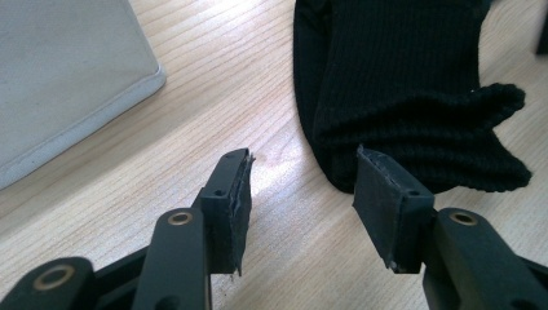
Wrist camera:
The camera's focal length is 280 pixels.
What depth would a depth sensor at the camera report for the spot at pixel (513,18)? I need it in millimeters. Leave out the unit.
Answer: 186
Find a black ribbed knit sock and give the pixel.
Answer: (401,83)
